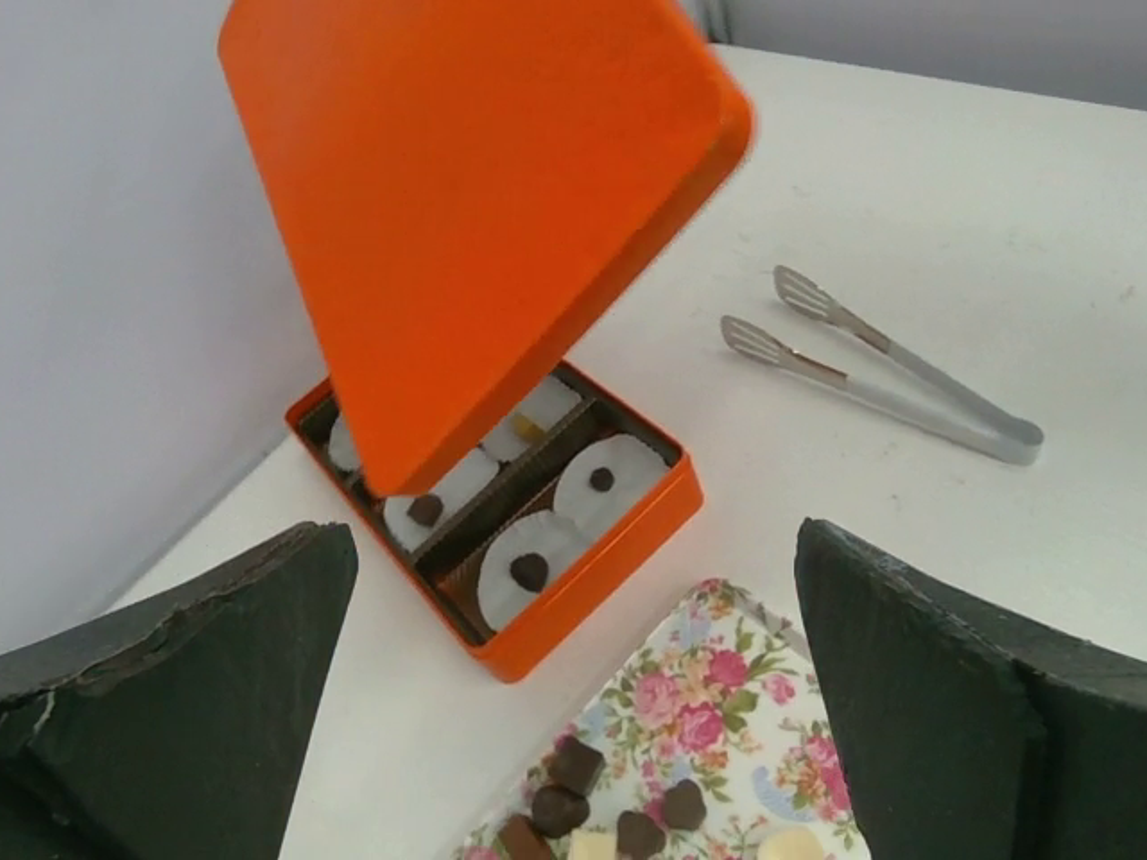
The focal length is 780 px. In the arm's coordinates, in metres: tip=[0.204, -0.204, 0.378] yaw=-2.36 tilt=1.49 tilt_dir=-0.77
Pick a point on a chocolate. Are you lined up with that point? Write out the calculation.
Chocolate: at (561, 810)
Going straight down, the gripper lands at: (747, 830)
Error right in the image ≈ -0.105 m
Error up in the image ≈ 0.013 m
Image right, in the arm's axes = (cos(yaw), sin(yaw)) = (cos(-2.36), sin(-2.36)) = (-0.710, -0.704)
Image up, in the arm's axes = (-sin(yaw), cos(yaw)) = (0.704, -0.710)
Move = error right × image right + error up × image up = -0.105 × (-0.710, -0.704) + 0.013 × (0.704, -0.710) = (0.084, 0.065) m
New position = tip + move = (0.204, -0.204) + (0.084, 0.065) = (0.288, -0.139) m
Distance to move = √(0.084² + 0.065²) = 0.106 m
Lined up (within 0.02 m)? 0.106 ≥ 0.02, so no
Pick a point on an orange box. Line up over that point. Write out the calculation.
Orange box: at (493, 142)
Going straight down, the gripper lands at: (747, 830)
Error right in the image ≈ -0.034 m
Error up in the image ≈ 0.167 m
Image right, in the arm's axes = (cos(yaw), sin(yaw)) = (cos(-2.36), sin(-2.36)) = (-0.710, -0.704)
Image up, in the arm's axes = (-sin(yaw), cos(yaw)) = (0.704, -0.710)
Move = error right × image right + error up × image up = -0.034 × (-0.710, -0.704) + 0.167 × (0.704, -0.710) = (0.142, -0.095) m
New position = tip + move = (0.204, -0.204) + (0.142, -0.095) = (0.346, -0.299) m
Distance to move = √(0.142² + (-0.095)²) = 0.171 m
Lined up before the move (within 0.02 m)? 0.171 ≥ 0.02, so no
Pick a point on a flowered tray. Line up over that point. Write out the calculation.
Flowered tray: at (705, 715)
Going straight down, the gripper lands at: (747, 830)
Error right in the image ≈ -0.018 m
Error up in the image ≈ 0.066 m
Image right, in the arm's axes = (cos(yaw), sin(yaw)) = (cos(-2.36), sin(-2.36)) = (-0.710, -0.704)
Image up, in the arm's axes = (-sin(yaw), cos(yaw)) = (0.704, -0.710)
Move = error right × image right + error up × image up = -0.018 × (-0.710, -0.704) + 0.066 × (0.704, -0.710) = (0.059, -0.034) m
New position = tip + move = (0.204, -0.204) + (0.059, -0.034) = (0.263, -0.238) m
Distance to move = √(0.059² + (-0.034)²) = 0.068 m
Lined up before the move (within 0.02 m)? 0.068 ≥ 0.02, so no
